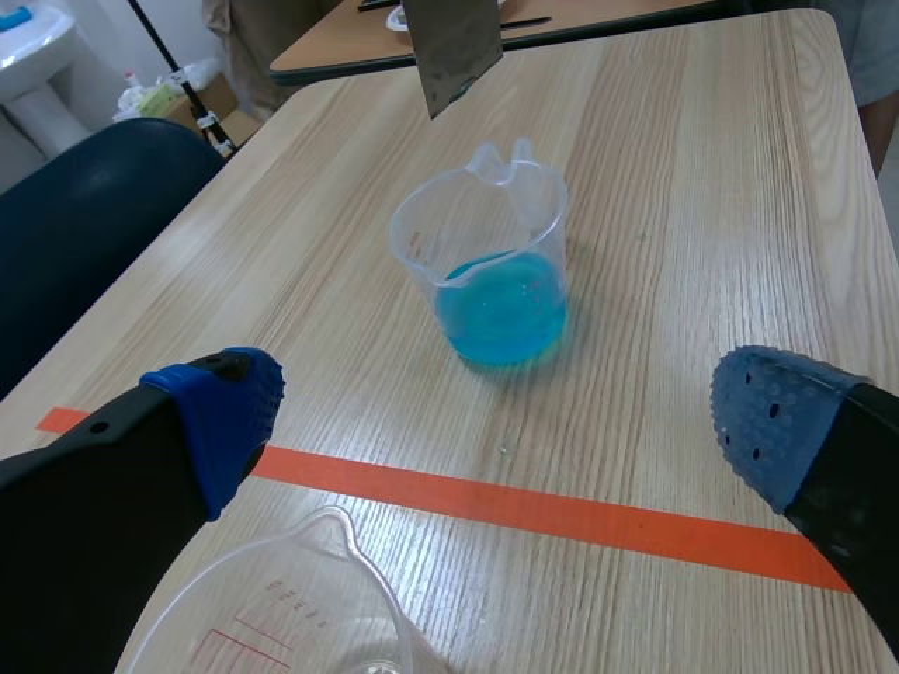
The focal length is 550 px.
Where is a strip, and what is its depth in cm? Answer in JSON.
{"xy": [756, 551], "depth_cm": 22.2}
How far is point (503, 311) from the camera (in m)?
0.28
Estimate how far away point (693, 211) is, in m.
0.36
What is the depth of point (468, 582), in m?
0.24
